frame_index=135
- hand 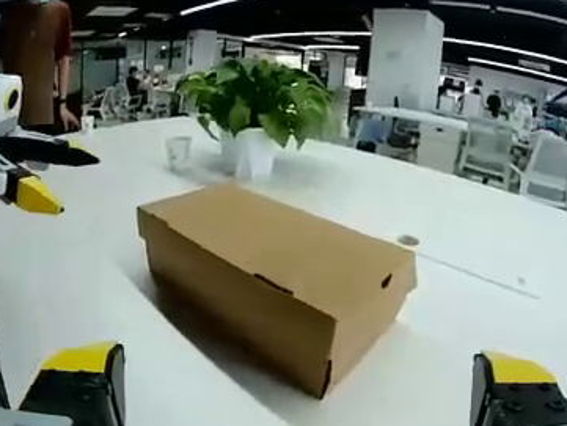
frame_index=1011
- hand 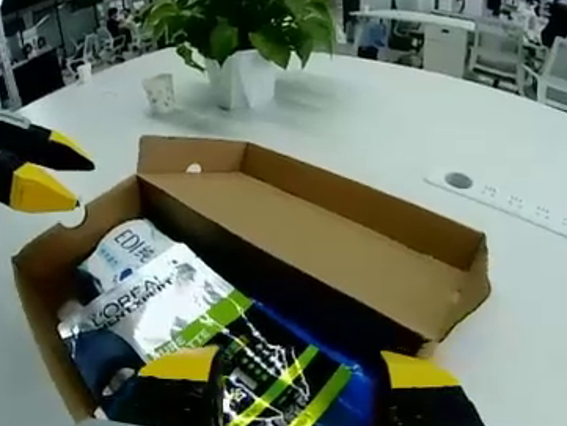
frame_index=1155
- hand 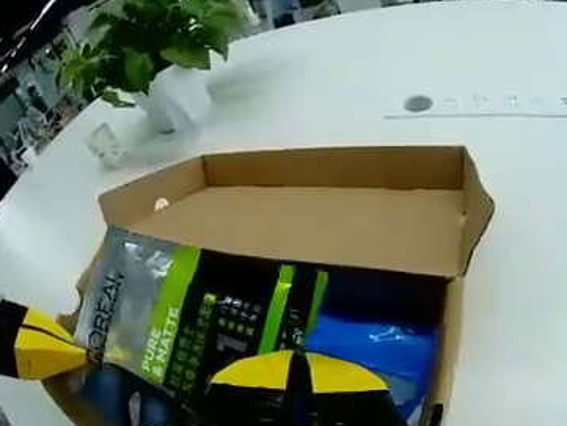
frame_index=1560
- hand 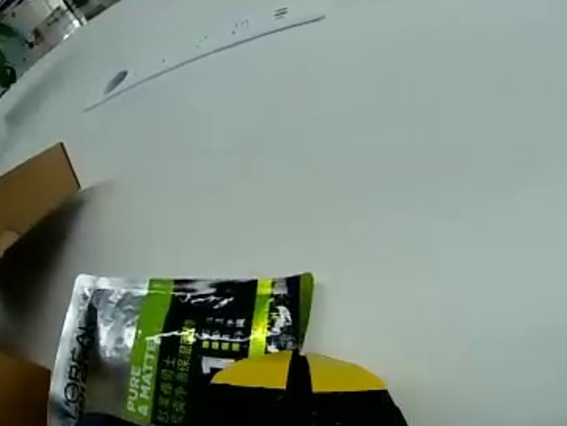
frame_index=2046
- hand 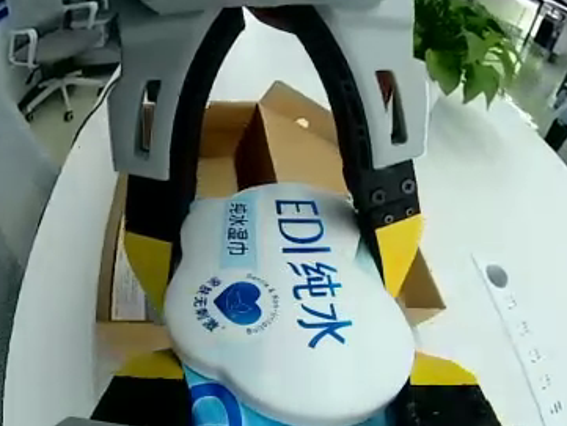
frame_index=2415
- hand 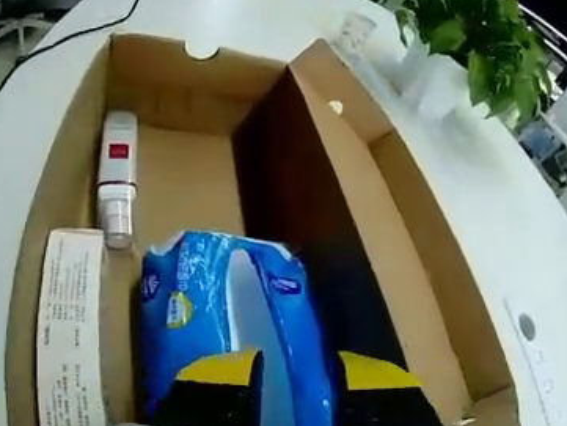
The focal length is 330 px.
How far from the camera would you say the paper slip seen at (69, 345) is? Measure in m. 0.10
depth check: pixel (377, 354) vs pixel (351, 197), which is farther pixel (351, 197)
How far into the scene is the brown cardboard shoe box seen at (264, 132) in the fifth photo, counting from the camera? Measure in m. 0.37
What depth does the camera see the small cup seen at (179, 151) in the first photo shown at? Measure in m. 0.85
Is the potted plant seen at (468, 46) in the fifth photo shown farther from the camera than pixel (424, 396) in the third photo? Yes
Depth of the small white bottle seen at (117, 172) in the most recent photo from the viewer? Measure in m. 0.20
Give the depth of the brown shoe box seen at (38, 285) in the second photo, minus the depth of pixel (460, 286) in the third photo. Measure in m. 0.11
